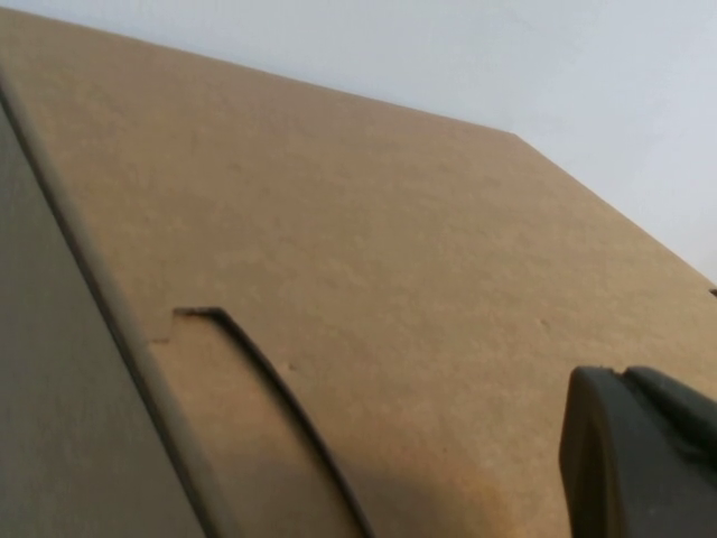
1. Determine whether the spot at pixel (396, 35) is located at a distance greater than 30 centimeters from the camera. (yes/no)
Yes
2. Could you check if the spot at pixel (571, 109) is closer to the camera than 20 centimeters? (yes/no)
No
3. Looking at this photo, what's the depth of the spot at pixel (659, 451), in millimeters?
Maybe 88 millimeters.
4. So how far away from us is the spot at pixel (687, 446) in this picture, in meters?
That's 0.089 meters.
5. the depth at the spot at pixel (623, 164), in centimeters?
Looks like 56.8 centimeters.
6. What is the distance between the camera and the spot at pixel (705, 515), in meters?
Looks like 0.075 meters.
